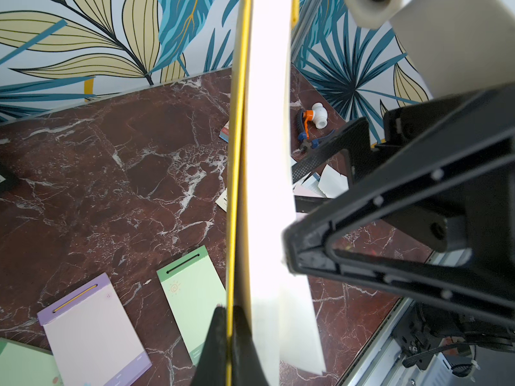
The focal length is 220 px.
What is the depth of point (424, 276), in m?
0.072
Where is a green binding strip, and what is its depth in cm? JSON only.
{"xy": [199, 253], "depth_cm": 38.8}
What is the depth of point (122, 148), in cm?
46.6
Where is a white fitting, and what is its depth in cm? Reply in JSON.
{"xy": [321, 114], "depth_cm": 61.4}
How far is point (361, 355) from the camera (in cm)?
40.2
